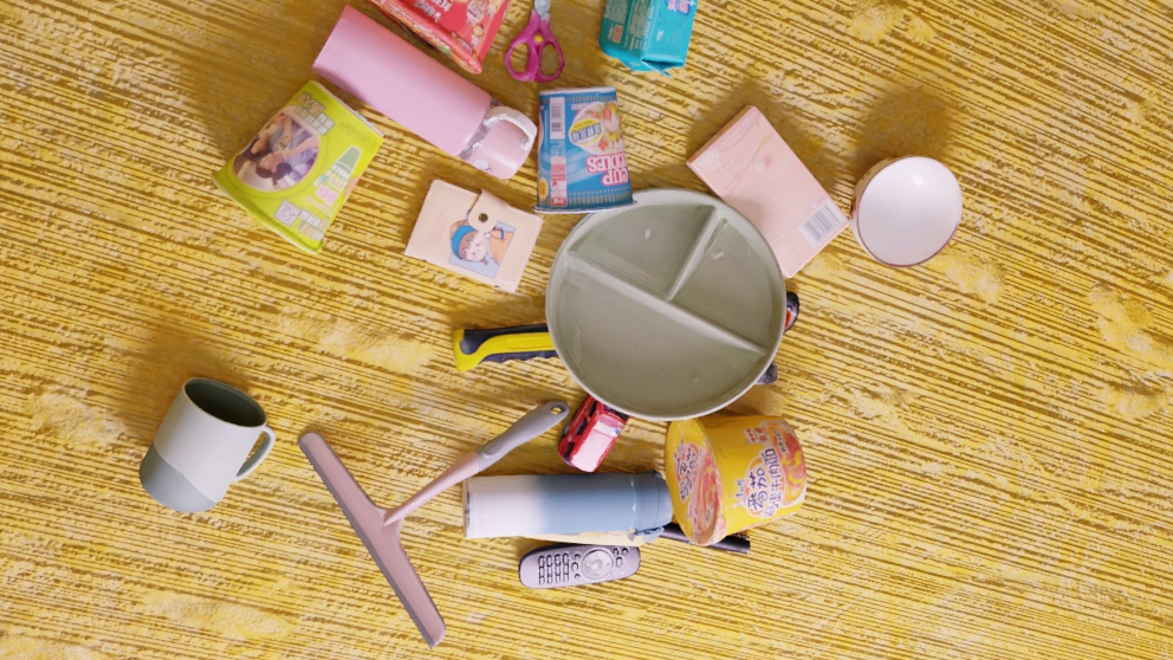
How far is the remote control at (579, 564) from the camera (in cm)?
118.9
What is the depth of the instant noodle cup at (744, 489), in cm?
113.4
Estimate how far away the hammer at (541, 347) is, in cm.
108.2
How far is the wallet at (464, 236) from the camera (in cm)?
103.9
